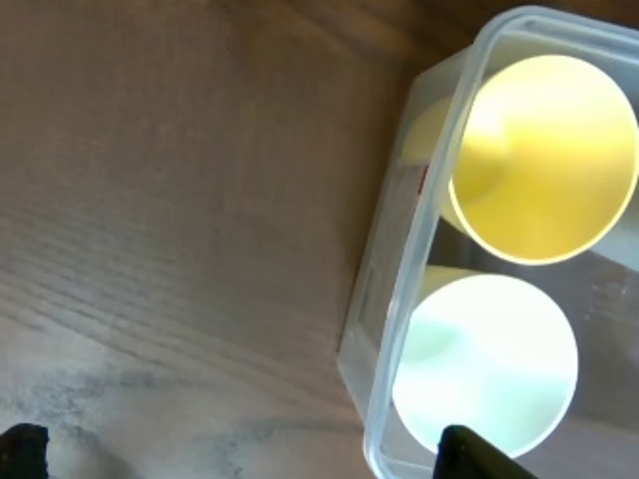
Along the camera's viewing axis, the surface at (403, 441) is 258 millimetres out.
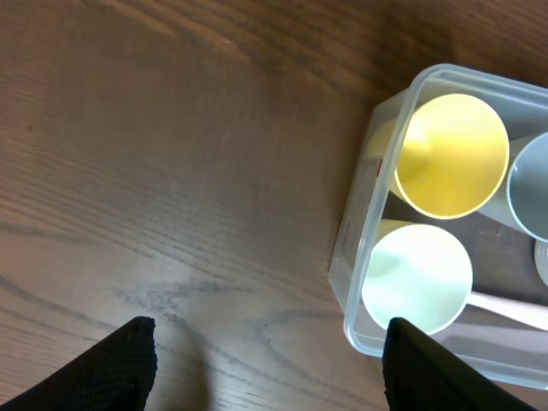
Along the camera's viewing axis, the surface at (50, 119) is 291 millimetres out.
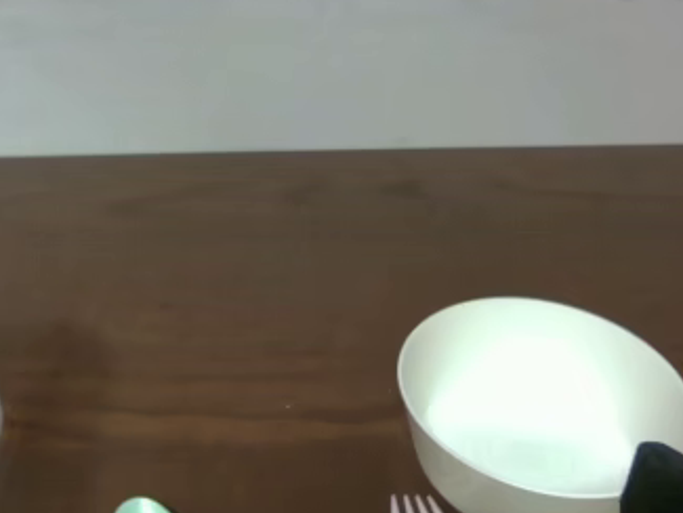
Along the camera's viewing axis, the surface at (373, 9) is 542 millimetres out.
